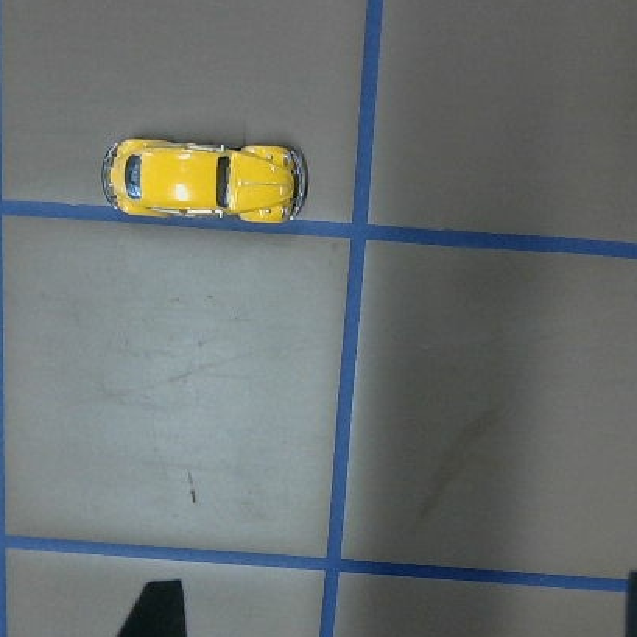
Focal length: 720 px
Let me know the depth of the yellow beetle car. I need it in cm. Answer in a sentence.
That's 43.1 cm.

Estimate the actual length of the yellow beetle car. I need it in cm. Answer in a sentence.
I'd say 12.8 cm.

Any idea how wide the yellow beetle car is (cm)? Answer in a sentence.
I'd say 4.2 cm.

